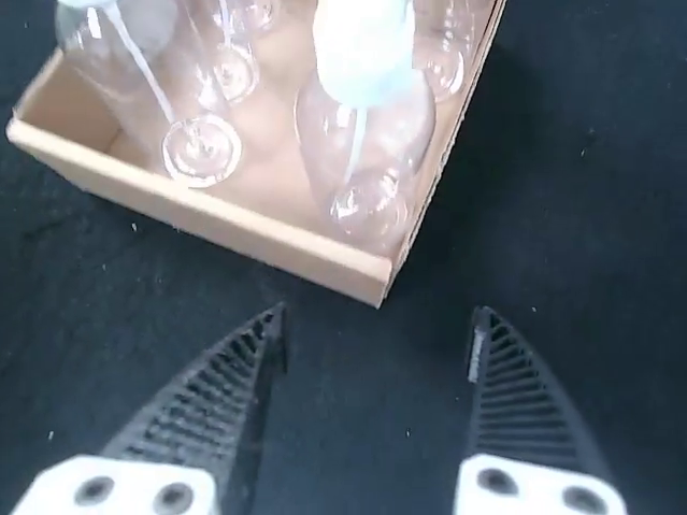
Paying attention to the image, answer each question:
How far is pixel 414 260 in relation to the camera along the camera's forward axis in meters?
0.21

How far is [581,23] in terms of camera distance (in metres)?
0.23

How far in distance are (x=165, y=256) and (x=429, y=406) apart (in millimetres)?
128

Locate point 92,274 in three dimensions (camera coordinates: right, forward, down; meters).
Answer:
(-0.109, 0.213, 0.007)

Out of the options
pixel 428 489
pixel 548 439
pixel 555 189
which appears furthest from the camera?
pixel 555 189

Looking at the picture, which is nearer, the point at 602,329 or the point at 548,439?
the point at 548,439

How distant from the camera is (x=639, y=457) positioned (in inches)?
7.12

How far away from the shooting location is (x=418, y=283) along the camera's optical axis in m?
0.20

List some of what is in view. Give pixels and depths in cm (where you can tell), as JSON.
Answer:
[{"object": "clear bottle", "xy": [365, 141]}, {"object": "cardboard box", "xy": [215, 220], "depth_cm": 17.3}, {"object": "black table cover", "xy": [601, 161], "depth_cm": 21.2}]

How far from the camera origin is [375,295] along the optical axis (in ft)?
0.59

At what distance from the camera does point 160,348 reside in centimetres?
20.2

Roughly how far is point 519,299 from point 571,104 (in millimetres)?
93

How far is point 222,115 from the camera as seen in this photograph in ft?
0.75

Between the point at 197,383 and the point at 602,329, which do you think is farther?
the point at 602,329

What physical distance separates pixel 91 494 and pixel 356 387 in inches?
5.02

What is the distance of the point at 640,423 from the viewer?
0.602 ft

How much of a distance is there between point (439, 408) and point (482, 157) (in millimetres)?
108

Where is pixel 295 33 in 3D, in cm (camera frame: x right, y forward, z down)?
(-2.4, 24.0, -11.0)
